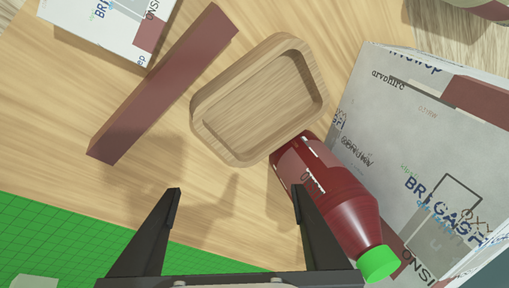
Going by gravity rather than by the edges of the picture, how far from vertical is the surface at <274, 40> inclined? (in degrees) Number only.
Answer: 0
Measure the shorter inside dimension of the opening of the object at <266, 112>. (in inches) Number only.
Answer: 3.0
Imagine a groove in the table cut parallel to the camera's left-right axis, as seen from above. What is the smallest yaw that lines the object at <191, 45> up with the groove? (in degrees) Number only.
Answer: 41
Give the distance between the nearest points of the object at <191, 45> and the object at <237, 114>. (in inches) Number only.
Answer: 0.6
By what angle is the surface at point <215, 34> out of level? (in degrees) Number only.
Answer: 0
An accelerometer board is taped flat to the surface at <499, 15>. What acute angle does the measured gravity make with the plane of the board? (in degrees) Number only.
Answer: 22
